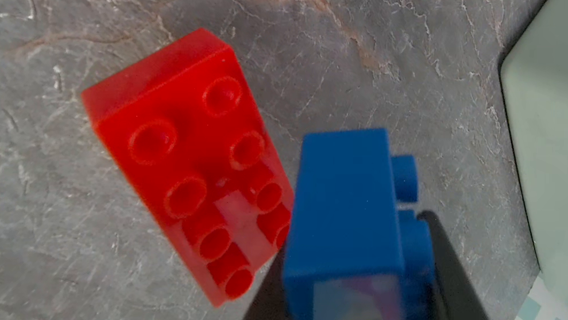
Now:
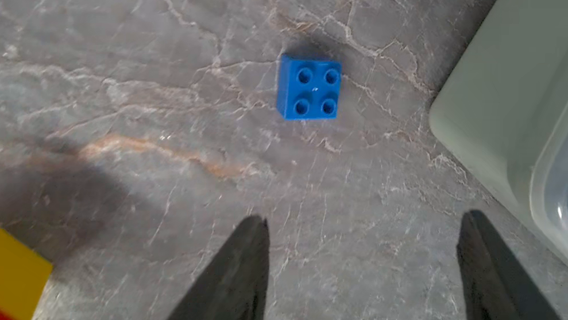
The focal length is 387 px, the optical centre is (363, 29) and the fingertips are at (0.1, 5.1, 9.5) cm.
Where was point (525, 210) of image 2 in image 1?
out of view
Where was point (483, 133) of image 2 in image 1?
out of view
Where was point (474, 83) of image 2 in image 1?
[553, 45]
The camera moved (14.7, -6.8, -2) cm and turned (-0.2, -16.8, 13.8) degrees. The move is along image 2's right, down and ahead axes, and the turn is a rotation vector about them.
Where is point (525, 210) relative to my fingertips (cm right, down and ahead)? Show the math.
Same point in image 1: out of view, so can't triangulate
Depth by eye ≈ 18.9 cm
Right of the camera ≈ 8.0 cm
Down from the camera ≈ 8.3 cm
Offset = (right, down, depth) − fingertips = (8.0, 8.3, 18.9) − (0.1, 5.1, 9.5) = (7.9, 3.2, 9.4) cm
Between the fingers? no
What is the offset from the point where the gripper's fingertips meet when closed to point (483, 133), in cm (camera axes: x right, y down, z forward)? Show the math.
Same point in image 1: out of view, so can't triangulate
Depth by eye ≈ 22.1 cm
Right of the camera ≈ 6.9 cm
Down from the camera ≈ 5.5 cm
Offset = (right, down, depth) − fingertips = (6.9, 5.5, 22.1) − (0.1, 5.1, 9.5) = (6.8, 0.4, 12.6) cm
Between the fingers? no
